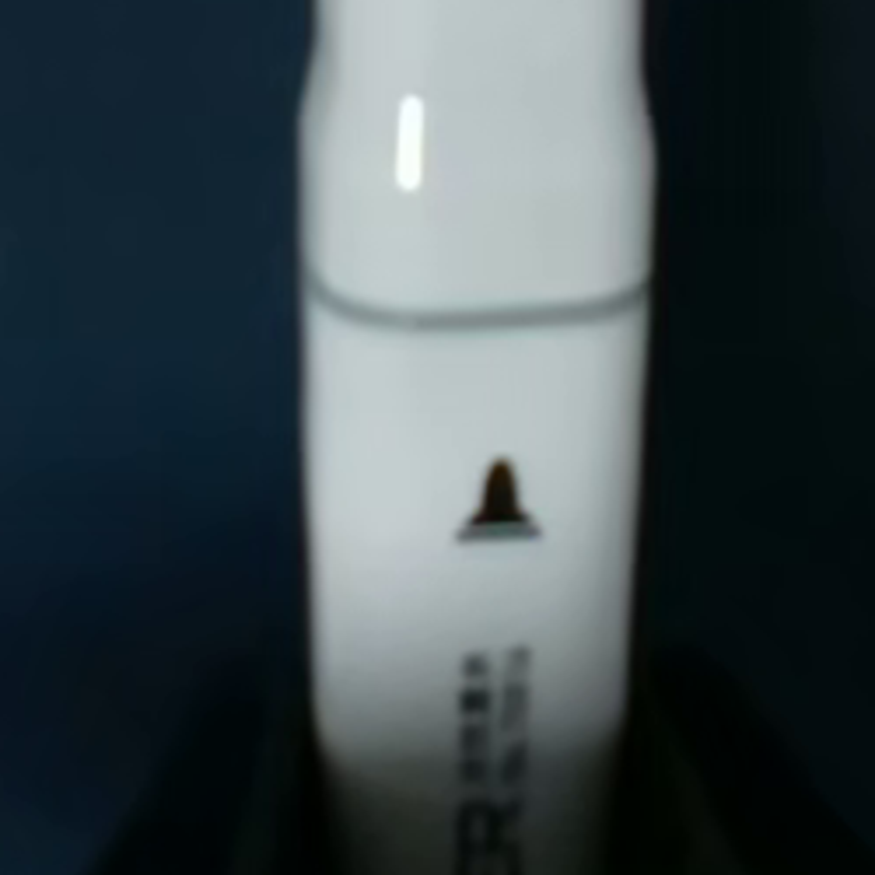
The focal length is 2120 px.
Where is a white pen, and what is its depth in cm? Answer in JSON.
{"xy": [474, 134], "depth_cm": 9.0}
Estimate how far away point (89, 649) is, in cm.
17.0
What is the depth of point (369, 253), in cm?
9.3
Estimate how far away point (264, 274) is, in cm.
16.0
